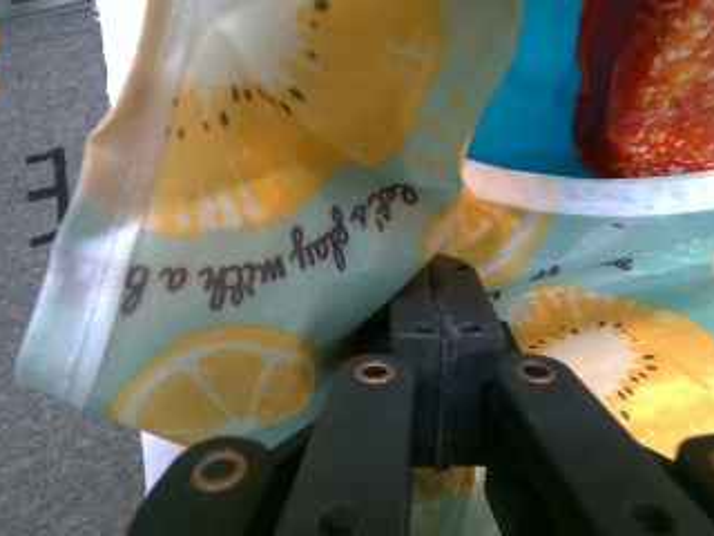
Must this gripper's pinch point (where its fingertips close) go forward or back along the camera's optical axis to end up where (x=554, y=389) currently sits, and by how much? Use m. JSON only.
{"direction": "back", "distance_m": 0.044}

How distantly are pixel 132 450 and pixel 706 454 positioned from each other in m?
0.788

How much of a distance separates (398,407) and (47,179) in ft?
3.310

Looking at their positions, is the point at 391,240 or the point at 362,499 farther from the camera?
the point at 391,240

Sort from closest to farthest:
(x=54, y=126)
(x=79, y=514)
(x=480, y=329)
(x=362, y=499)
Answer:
(x=362, y=499) → (x=480, y=329) → (x=79, y=514) → (x=54, y=126)

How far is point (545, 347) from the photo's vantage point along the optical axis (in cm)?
15.0

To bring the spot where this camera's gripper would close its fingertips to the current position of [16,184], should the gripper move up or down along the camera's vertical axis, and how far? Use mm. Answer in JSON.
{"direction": "up", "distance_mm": 157}

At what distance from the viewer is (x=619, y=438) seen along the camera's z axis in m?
0.058

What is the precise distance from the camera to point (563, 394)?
68 millimetres

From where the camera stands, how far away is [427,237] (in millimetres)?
94

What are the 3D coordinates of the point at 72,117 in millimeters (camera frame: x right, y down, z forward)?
(-540, -287, 940)

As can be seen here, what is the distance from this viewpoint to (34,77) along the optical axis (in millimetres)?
984

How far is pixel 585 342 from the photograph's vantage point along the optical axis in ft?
0.494

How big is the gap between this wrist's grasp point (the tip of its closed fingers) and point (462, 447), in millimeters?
39

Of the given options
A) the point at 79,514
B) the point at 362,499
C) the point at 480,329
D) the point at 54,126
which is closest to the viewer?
the point at 362,499

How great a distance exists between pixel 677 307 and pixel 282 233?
0.136 metres

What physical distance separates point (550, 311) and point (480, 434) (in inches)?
3.28

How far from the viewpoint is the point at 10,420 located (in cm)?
73.9

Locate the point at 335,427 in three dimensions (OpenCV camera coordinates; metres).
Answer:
(-0.003, 0.020, 0.061)

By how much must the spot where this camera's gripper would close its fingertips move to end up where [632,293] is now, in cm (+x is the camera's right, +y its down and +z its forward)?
(7.6, 0.1, 4.2)

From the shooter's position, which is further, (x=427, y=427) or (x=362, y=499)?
(x=427, y=427)

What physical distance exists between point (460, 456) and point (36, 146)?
1.064 metres

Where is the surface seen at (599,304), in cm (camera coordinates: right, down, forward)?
(8.0, 1.2, 15.5)

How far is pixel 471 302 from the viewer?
0.292ft

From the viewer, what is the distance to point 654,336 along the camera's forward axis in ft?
0.500

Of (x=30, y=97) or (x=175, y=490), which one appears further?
(x=30, y=97)

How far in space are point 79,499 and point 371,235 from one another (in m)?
0.792
